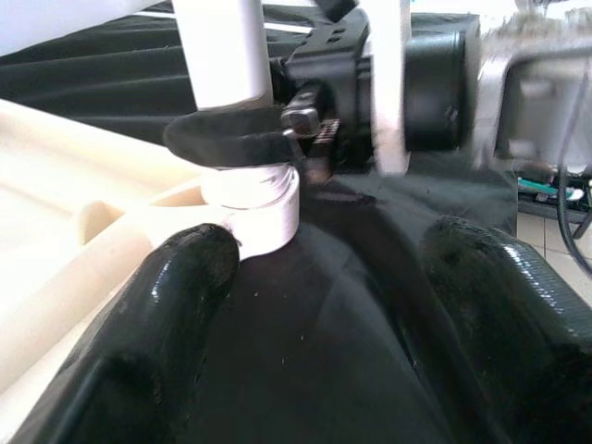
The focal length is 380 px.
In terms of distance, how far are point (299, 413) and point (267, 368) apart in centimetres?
2.7

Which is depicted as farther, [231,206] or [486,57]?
[231,206]

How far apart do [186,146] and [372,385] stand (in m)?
0.143

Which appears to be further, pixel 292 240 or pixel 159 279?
pixel 292 240

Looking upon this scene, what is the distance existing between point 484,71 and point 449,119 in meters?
0.018

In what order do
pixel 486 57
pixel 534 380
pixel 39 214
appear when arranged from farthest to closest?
pixel 39 214
pixel 486 57
pixel 534 380

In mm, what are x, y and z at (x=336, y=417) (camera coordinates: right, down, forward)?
(17, 91, 172)

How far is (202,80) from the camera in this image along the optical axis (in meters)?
0.160

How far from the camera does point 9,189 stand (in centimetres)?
29.2

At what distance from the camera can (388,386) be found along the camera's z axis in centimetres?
18.1

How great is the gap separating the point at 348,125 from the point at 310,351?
0.118 meters

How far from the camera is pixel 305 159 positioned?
0.464 ft

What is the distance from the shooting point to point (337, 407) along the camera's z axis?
175mm

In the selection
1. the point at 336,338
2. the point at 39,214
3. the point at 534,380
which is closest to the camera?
the point at 534,380

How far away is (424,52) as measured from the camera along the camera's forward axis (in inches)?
5.13

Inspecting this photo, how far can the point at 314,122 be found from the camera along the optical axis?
132 millimetres

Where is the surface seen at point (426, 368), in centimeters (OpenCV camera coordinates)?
(6.3, 7.4, 18.7)

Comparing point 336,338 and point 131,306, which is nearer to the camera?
point 131,306

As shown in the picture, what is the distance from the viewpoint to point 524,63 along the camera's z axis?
0.120 metres

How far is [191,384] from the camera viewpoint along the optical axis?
67mm

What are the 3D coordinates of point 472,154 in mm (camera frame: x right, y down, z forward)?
(66, -26, 143)

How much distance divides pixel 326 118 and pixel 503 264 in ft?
0.307

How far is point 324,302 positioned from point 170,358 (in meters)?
0.162
